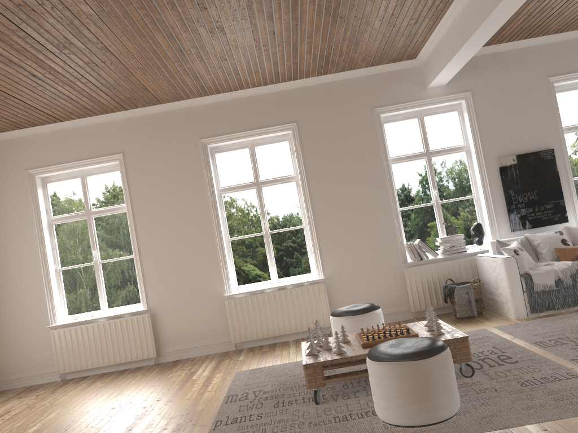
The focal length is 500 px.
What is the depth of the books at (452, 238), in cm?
611.2
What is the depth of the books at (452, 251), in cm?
610.5
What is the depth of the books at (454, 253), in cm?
609.5
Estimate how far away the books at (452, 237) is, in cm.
610.2
